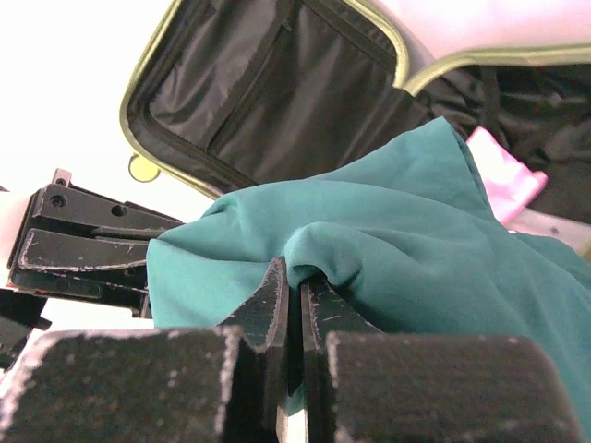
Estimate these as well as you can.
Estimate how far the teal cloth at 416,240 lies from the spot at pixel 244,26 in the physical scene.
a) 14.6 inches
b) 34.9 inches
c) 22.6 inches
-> c
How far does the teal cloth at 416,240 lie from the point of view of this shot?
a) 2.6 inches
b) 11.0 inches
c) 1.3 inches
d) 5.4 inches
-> d
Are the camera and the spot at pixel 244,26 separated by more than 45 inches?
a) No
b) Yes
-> a
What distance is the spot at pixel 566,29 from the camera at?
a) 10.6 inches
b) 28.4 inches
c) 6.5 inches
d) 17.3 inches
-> d
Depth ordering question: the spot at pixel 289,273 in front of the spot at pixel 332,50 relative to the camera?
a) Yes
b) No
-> a
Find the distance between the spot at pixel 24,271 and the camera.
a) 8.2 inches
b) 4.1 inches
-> a
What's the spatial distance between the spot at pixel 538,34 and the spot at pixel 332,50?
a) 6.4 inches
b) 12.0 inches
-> b
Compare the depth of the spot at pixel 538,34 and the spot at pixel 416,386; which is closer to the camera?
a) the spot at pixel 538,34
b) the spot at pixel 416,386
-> b
